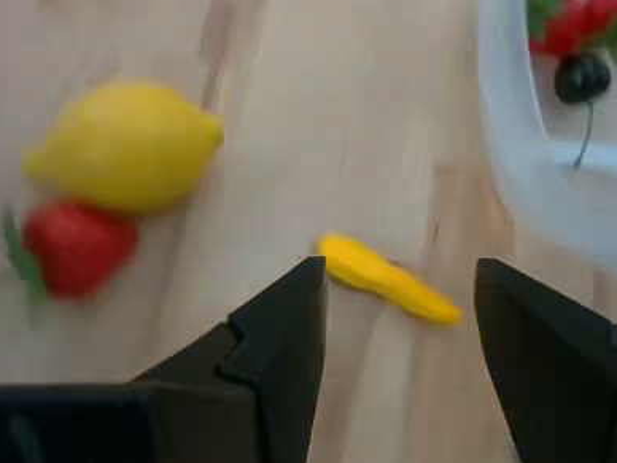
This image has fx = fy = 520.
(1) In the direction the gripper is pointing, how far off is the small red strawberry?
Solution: 6.1 cm.
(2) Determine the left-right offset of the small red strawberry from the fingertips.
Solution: Left: 10.7 cm.
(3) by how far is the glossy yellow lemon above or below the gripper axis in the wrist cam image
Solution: Up: 1.0 cm.
